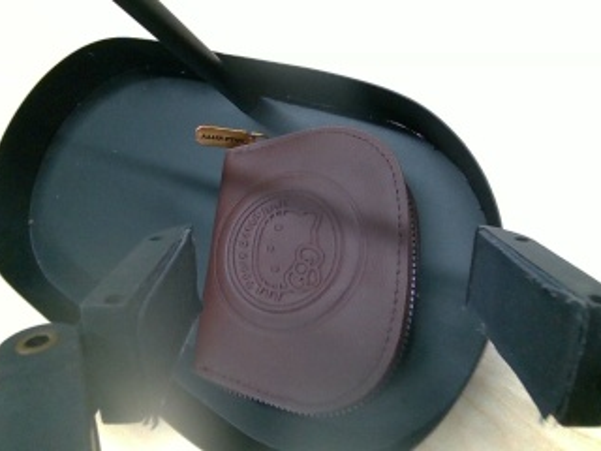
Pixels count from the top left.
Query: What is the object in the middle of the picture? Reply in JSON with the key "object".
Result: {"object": "brown leather zip pouch"}
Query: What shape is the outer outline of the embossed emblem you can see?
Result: The embossed emblem has a circular outline.
Query: Checking: how far is the spot @ (x=171, y=38) from my camera right now (metres)? Roughly is fine. Digits only.
Result: 0.16
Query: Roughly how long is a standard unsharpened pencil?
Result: About 19 centimetres
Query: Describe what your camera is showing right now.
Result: A brown zip-up leather pouch embossed with a cartoon cat face lies on a dark, rounded surface with a raised rim, with dark gripper fingers on either side.
Query: Tell me how far it is between the purse @ (x=312, y=273) and the spot @ (x=171, y=38). Give it in metres. Roughly is fine. Digits only.
Result: 0.11
